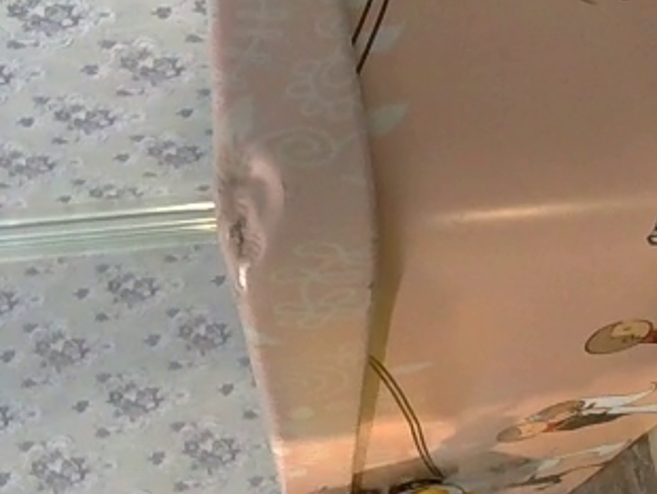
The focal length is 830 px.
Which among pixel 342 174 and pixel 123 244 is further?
pixel 123 244

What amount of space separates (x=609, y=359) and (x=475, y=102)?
0.186 feet

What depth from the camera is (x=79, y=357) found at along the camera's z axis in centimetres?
81.4

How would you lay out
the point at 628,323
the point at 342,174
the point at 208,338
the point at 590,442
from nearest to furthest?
the point at 342,174 < the point at 628,323 < the point at 590,442 < the point at 208,338

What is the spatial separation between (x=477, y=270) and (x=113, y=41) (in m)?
0.634

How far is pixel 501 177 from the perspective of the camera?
0.280 ft

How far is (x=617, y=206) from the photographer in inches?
3.44

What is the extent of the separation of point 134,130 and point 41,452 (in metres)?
0.298

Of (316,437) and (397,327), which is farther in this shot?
(316,437)

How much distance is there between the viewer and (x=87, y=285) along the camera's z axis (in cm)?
85.1

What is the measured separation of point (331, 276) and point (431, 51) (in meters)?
0.026

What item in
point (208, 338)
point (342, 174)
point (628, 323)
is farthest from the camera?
point (208, 338)

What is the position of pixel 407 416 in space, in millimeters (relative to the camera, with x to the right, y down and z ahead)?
(13, 27, 132)

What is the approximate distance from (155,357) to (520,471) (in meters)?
0.661

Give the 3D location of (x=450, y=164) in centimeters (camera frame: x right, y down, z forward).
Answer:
(1.3, -0.8, 8.5)

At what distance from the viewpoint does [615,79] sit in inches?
3.56

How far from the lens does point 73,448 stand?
76.8cm

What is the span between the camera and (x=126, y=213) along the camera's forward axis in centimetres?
87.1

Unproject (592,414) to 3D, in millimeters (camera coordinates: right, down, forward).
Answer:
(50, 32, 151)

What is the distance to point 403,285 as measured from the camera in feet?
0.308

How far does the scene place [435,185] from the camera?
0.085 m

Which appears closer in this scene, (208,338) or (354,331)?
(354,331)
